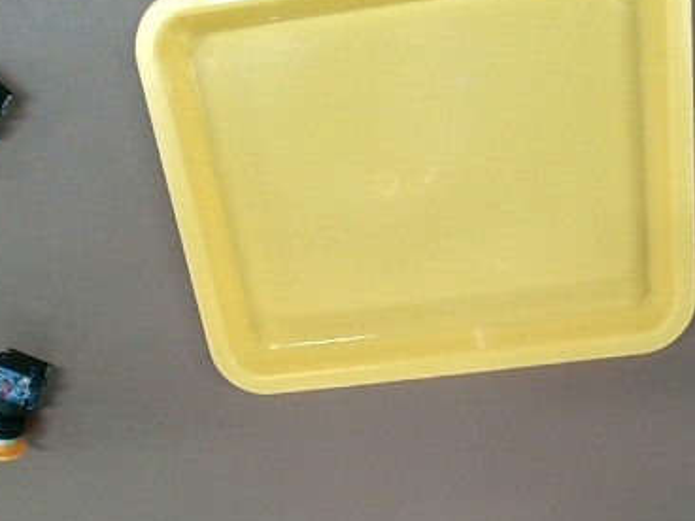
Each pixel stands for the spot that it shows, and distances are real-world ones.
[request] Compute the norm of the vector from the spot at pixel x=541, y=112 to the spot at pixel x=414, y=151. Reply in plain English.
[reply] The segment joining the spot at pixel x=541, y=112 and the spot at pixel x=414, y=151 has a length of 8.6 centimetres.
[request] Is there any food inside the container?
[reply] No, the container is empty.
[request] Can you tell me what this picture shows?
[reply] It shows an empty yellow plastic tray on a plain grey surface, with parts of two dark objects at the left edge, one of them with a colourful pattern and an orange end.
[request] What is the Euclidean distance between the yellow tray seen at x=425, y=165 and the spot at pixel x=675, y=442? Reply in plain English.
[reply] Straight-line distance, the yellow tray seen at x=425, y=165 to the spot at pixel x=675, y=442: 27.7 centimetres.
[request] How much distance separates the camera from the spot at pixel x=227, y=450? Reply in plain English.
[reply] The camera's distance to the spot at pixel x=227, y=450 comes out to 57.3 centimetres.
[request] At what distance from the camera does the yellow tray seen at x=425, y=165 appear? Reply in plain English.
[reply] Measured from the camera, the yellow tray seen at x=425, y=165 is 49.2 centimetres away.
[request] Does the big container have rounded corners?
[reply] Yes, its visible corners are rounded.
